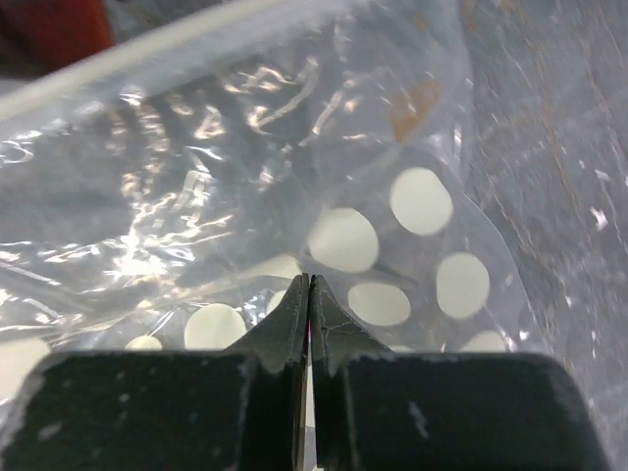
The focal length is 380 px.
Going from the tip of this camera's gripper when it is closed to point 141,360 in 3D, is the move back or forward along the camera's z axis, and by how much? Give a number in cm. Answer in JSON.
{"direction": "back", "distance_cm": 11.6}

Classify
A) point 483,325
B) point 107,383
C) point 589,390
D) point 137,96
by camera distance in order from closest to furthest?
1. point 107,383
2. point 137,96
3. point 483,325
4. point 589,390

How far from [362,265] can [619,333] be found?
0.156m

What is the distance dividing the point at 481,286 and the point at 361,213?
0.070 metres

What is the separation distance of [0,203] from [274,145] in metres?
0.123

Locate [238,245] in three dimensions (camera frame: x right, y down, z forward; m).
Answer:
(-0.035, 0.004, 0.181)

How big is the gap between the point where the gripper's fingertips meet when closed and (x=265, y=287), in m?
0.038

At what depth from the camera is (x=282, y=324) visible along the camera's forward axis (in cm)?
9.5

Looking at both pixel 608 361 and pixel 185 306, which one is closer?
pixel 185 306

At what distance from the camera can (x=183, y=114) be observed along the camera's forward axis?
172 millimetres

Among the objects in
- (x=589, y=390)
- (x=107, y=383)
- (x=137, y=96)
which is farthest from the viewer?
(x=589, y=390)

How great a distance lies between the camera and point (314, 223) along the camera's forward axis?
0.590ft

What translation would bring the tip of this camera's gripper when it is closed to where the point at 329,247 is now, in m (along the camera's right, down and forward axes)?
(0.009, -0.012, 0.028)

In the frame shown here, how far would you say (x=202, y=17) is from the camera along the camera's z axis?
0.167 m

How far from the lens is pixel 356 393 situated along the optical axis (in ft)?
0.106

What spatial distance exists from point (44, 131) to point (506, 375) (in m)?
0.197

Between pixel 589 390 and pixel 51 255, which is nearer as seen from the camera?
pixel 51 255

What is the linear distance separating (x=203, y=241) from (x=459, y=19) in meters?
0.159

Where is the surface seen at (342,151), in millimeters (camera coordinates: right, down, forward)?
(14, -40, 179)

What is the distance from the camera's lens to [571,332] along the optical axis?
8.18 inches

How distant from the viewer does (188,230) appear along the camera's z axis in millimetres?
179

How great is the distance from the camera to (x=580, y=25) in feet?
0.601

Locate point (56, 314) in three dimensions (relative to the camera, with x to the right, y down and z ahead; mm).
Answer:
(-119, 36, 175)

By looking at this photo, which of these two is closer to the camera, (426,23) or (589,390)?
(426,23)

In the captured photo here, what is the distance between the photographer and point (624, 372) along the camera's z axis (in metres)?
0.215

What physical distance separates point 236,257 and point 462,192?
0.115m

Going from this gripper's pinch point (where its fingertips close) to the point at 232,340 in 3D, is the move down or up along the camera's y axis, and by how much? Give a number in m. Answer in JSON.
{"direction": "down", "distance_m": 0.032}
